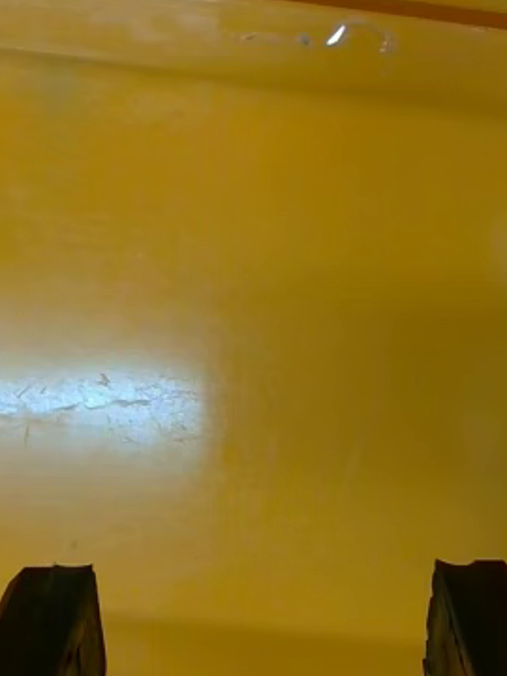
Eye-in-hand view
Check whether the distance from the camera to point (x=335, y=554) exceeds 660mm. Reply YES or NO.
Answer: NO
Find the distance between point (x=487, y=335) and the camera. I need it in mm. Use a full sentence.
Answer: From where the picture was taken, point (x=487, y=335) is about 233mm away.
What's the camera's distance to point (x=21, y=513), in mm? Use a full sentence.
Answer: The estimated depth of point (x=21, y=513) from the camera is 280mm.
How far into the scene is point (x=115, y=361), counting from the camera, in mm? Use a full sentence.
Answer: In camera coordinates, point (x=115, y=361) has a depth of 243mm.
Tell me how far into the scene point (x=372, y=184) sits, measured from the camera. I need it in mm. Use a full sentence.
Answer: In camera coordinates, point (x=372, y=184) has a depth of 208mm.
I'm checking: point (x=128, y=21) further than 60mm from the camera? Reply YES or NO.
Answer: YES
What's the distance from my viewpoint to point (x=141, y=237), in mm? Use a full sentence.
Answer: The distance from the camera to point (x=141, y=237) is 219mm.
